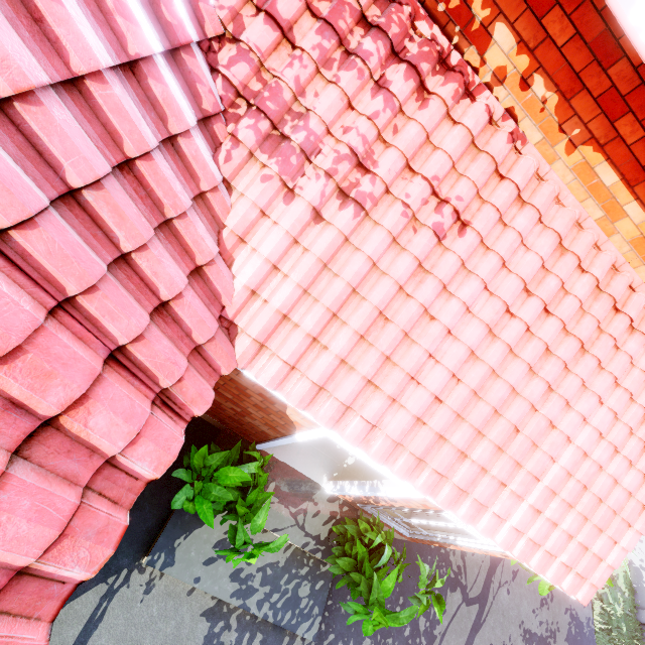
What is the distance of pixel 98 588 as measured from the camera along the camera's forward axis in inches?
162

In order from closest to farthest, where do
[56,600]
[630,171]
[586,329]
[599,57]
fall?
1. [56,600]
2. [599,57]
3. [630,171]
4. [586,329]

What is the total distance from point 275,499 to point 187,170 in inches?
201

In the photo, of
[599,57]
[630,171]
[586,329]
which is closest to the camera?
[599,57]

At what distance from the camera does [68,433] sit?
1.69m

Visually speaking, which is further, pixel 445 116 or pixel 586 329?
pixel 586 329

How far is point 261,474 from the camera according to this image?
4.16 m

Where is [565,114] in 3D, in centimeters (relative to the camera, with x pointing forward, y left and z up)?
(269, -203, 174)

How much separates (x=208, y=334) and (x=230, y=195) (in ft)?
3.66

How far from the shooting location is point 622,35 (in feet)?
7.52

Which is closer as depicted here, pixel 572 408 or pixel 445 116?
pixel 445 116

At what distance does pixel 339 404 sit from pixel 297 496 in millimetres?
3532

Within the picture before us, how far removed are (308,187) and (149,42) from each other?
1.27m

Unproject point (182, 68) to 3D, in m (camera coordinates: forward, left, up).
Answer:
(2.15, 0.93, 1.70)

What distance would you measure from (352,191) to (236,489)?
12.1 feet

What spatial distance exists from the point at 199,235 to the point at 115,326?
84cm

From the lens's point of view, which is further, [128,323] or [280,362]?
[280,362]

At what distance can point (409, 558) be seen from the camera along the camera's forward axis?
6758 millimetres

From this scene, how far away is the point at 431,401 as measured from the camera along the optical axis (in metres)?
3.19

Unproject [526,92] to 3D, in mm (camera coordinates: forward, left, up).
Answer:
(2684, -1698, 1916)

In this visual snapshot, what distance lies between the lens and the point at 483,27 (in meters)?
2.51

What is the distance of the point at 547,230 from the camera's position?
3123 millimetres

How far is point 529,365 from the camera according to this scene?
3305 millimetres
